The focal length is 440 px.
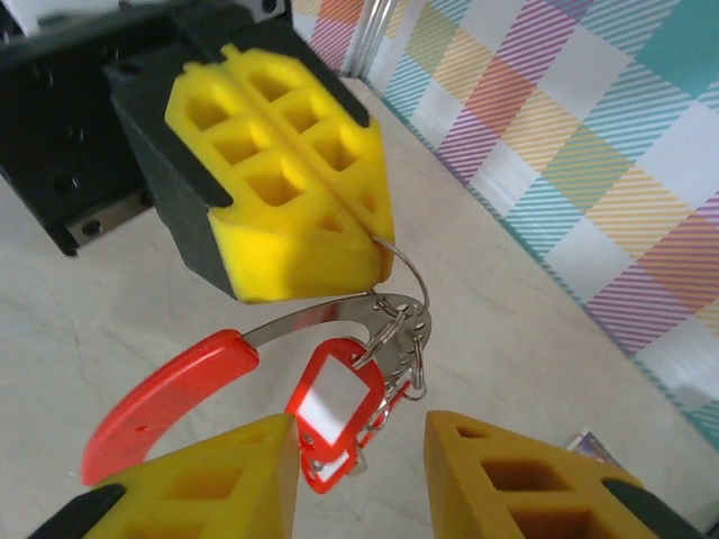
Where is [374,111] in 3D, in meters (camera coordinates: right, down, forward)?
(0.035, -0.275, 0.760)

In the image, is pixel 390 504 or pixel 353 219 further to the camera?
pixel 390 504

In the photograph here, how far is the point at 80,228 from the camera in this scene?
0.135 metres

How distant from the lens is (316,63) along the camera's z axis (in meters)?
0.115

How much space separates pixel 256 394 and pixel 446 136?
57.7 cm

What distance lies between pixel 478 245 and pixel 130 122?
0.548m

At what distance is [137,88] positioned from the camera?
0.098 m

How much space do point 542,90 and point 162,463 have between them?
682 millimetres

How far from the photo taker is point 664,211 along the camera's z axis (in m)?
0.527

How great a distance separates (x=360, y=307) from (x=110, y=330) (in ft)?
0.942

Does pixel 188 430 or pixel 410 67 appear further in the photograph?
pixel 410 67

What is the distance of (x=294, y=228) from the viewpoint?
95mm

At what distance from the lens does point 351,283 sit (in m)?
0.105

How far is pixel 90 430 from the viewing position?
0.925 feet

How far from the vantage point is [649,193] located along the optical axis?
0.535 m

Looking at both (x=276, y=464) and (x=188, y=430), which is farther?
(x=188, y=430)

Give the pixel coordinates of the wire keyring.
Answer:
(420, 281)

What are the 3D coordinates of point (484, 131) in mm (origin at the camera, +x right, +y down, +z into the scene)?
(207, -220, 697)
